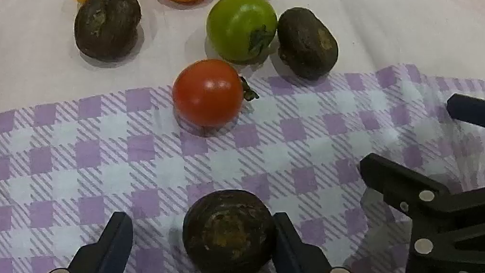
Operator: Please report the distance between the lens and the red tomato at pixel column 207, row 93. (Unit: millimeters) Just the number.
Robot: 121
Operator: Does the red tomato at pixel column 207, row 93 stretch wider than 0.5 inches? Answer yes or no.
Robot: yes
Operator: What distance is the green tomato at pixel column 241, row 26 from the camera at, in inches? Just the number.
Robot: 5
